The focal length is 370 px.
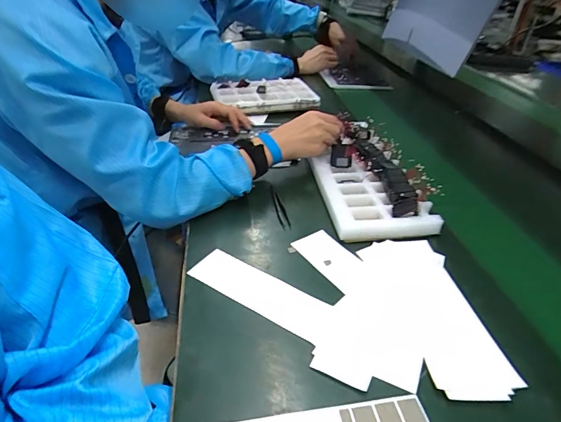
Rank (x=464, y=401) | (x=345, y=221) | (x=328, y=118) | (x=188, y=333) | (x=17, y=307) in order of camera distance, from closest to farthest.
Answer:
(x=17, y=307)
(x=464, y=401)
(x=188, y=333)
(x=345, y=221)
(x=328, y=118)

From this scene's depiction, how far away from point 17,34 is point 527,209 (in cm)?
97.2

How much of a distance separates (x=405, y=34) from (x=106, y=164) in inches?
43.24

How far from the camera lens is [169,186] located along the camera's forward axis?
0.525 metres

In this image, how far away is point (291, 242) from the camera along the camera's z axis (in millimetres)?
529

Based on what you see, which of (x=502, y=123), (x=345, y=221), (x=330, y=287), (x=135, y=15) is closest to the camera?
(x=330, y=287)

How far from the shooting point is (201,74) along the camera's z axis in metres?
1.083

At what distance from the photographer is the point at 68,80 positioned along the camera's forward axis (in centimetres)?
46.5

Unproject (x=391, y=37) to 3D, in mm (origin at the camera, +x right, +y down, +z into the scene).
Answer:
(379, -593, 1285)

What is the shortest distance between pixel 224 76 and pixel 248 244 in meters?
0.714

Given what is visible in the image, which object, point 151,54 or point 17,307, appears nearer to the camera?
point 17,307

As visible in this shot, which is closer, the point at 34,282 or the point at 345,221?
the point at 34,282

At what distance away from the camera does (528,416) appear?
1.104 feet

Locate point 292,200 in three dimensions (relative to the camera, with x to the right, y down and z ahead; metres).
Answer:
(0.020, -0.018, 0.621)

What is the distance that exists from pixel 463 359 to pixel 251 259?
0.271 m

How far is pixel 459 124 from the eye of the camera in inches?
38.24

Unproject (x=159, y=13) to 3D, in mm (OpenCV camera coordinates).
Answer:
(-356, -577, 1098)

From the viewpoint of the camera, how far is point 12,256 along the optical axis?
219 mm

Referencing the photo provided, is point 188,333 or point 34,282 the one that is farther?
point 188,333

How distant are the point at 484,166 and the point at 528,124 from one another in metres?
0.538

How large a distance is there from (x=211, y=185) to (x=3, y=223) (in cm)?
35.5

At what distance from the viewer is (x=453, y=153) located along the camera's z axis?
989mm

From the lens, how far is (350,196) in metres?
0.590
